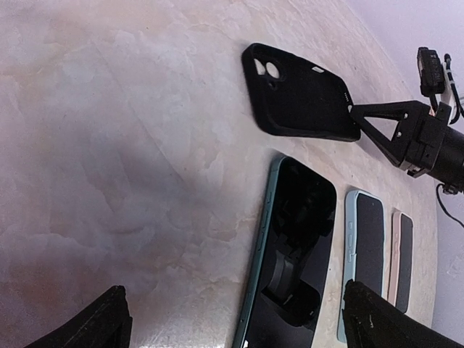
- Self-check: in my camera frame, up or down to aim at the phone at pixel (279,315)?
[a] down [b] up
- a
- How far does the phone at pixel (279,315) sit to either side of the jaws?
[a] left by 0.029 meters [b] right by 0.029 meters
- b
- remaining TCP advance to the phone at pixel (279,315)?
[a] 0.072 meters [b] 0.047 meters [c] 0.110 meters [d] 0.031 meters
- d
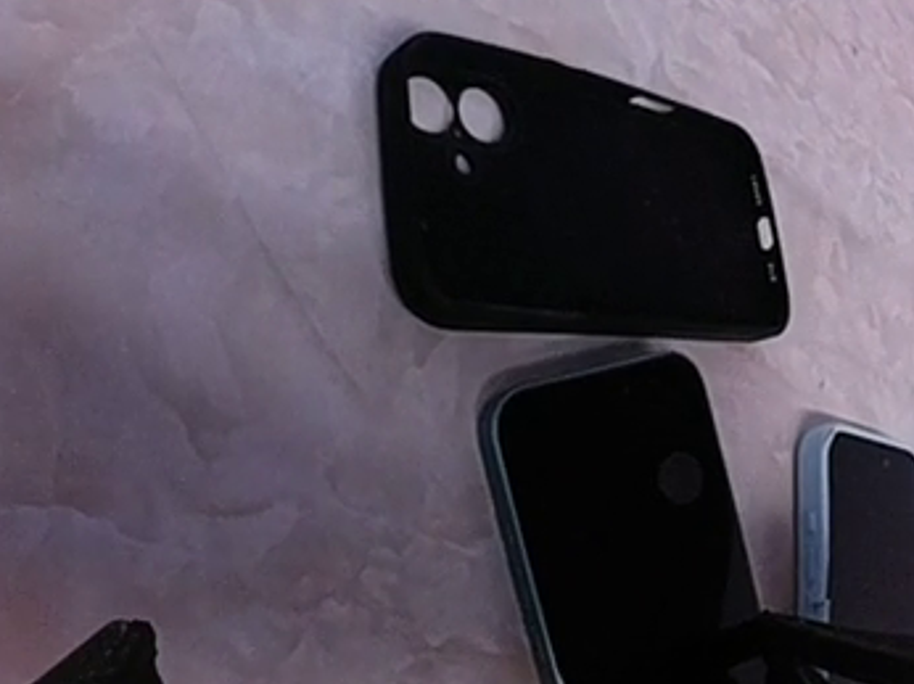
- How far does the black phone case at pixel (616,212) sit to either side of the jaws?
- right by 0.020 meters
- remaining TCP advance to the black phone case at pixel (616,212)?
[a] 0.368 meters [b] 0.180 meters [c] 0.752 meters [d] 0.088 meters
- b
